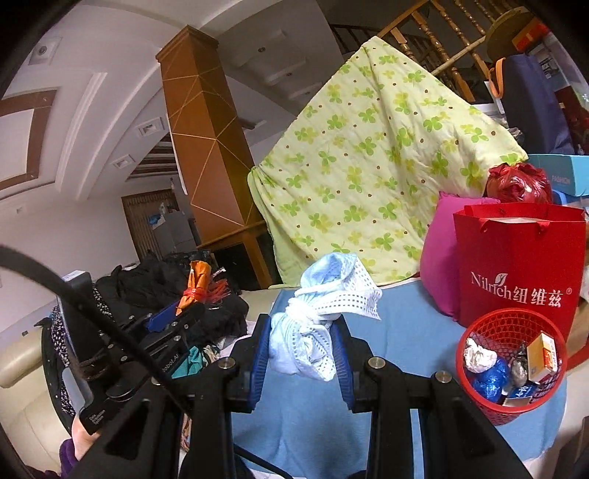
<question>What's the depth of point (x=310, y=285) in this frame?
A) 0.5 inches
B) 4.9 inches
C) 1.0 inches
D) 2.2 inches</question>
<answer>B</answer>
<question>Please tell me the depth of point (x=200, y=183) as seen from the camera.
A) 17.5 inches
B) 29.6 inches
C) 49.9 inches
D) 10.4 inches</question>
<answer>C</answer>
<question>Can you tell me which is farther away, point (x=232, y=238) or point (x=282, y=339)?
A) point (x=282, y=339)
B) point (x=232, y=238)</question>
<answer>B</answer>
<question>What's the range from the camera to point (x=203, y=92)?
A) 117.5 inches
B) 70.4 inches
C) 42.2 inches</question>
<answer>C</answer>
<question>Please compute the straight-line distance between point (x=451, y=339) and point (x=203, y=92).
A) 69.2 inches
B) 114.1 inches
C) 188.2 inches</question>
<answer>A</answer>
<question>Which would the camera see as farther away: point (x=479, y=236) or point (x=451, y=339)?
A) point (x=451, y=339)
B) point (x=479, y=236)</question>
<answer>A</answer>
